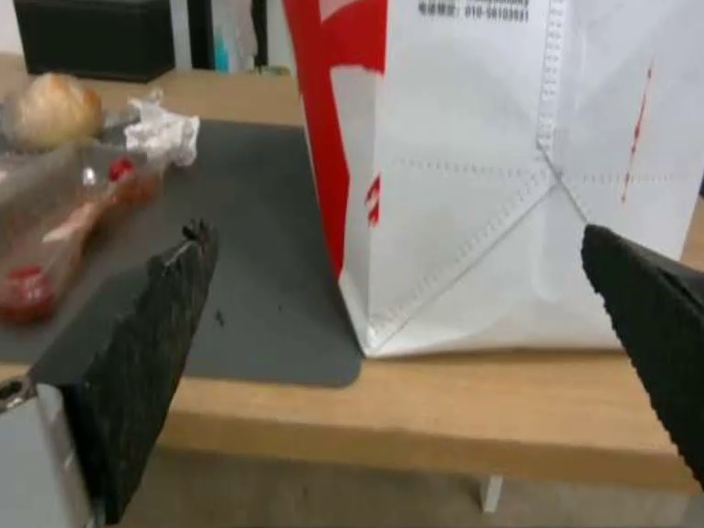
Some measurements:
the spot at x=262, y=467 depth from viewpoint	117.4 cm
camera depth of the spot at x=76, y=271	33.2 cm
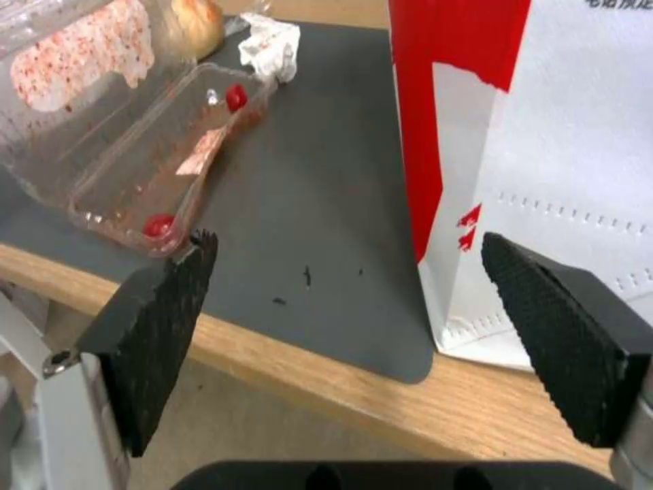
the spot at x=20, y=90 depth from viewpoint	33.7 cm
camera depth of the spot at x=158, y=135	33.9 cm
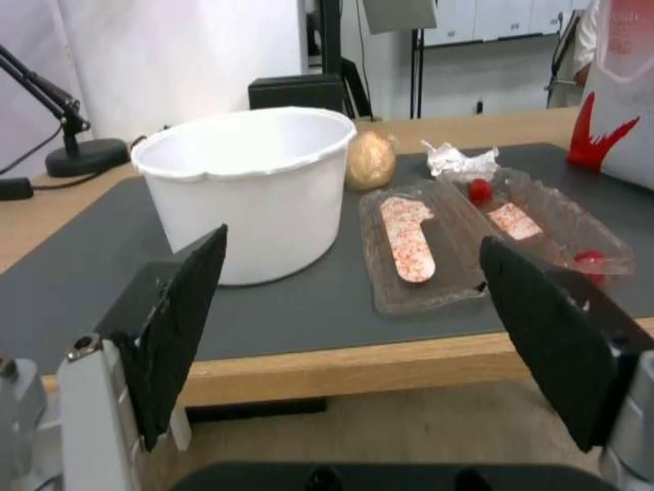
the spot at x=165, y=48 depth from viewpoint	78.8 cm
camera depth of the spot at x=246, y=327	27.7 cm
